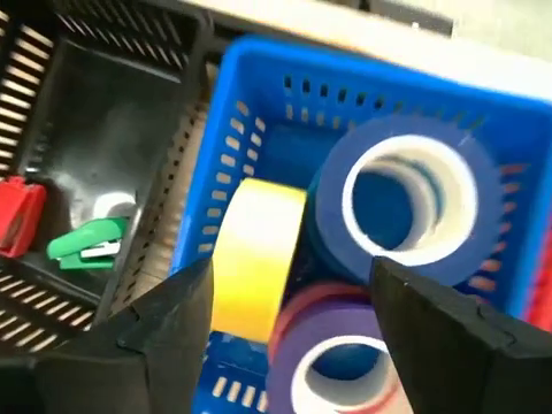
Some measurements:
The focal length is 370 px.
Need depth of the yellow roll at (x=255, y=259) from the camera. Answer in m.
0.119 metres

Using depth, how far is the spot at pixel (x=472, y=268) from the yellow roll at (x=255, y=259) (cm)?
6.7 centimetres

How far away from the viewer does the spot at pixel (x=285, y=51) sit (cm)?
12.0 centimetres

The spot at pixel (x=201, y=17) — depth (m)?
0.129 metres

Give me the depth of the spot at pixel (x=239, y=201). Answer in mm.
122 millimetres

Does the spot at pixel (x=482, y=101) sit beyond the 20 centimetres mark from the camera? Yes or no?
no

